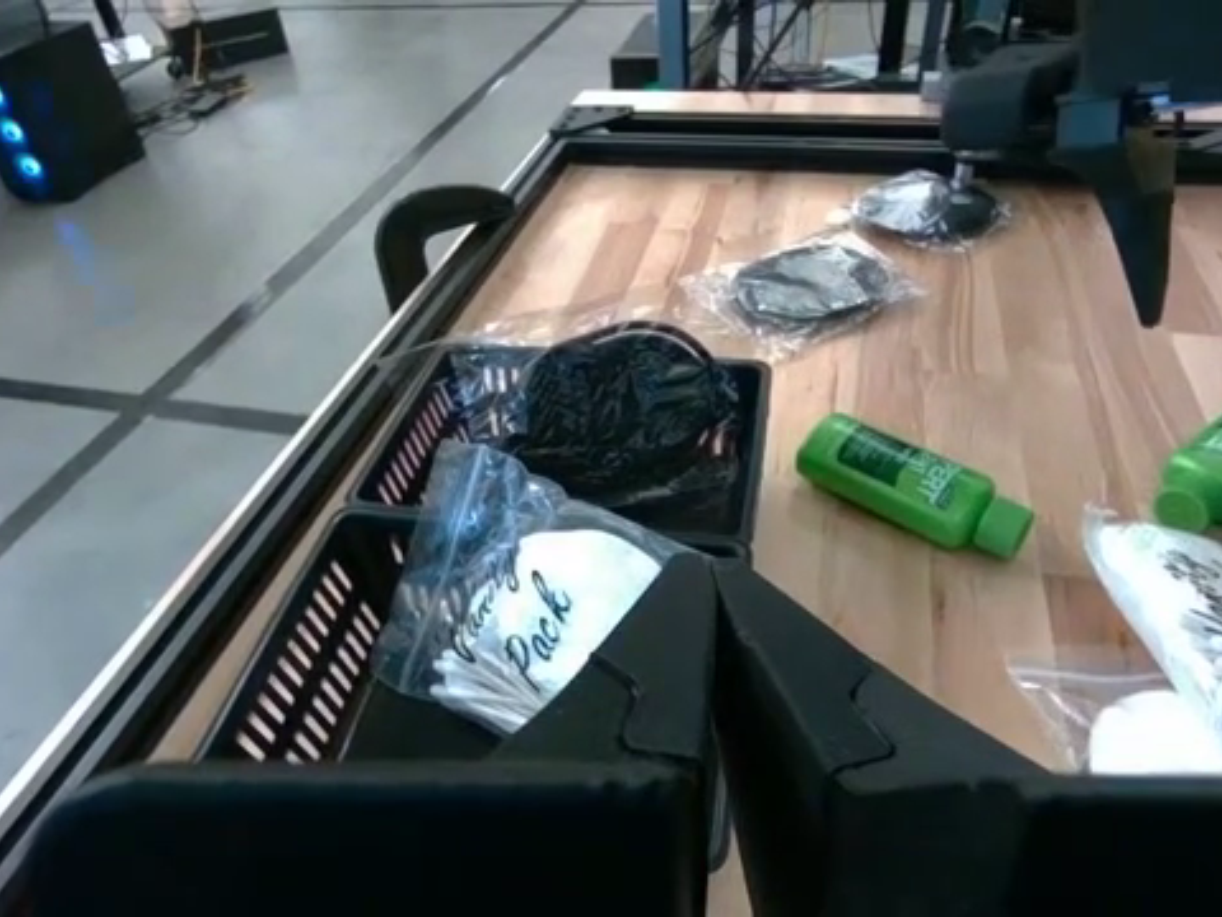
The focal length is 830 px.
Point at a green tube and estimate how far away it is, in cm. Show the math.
Pixel: (910, 485)
Opposite edges: (810, 434), (1022, 540)
Size in pixels = √((1022 − 810)² + (540 − 434)²) = 237 px
Actual size ≈ 10.0 cm
Distance from the camera = focal length × actual size ÷ size in pixels = 830 × 10.0 ÷ 237 = 35.0 cm
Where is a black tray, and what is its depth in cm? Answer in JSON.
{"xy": [388, 487], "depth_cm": 34.9}
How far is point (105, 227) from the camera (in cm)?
306.2
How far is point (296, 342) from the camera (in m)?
2.343
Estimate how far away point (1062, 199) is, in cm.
59.7
